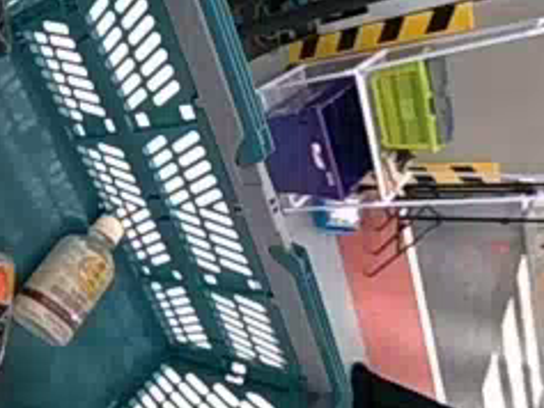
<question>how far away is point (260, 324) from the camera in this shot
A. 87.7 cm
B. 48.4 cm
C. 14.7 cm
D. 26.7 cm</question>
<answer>B</answer>
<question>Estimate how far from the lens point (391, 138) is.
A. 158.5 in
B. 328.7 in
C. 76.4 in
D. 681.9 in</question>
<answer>C</answer>
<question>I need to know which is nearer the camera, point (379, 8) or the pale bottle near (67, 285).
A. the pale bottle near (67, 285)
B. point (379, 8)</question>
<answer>A</answer>
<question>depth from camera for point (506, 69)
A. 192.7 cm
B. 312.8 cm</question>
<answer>A</answer>
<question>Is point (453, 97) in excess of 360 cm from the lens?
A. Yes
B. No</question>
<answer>B</answer>
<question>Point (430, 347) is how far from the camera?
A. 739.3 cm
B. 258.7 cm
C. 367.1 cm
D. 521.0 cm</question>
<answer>C</answer>
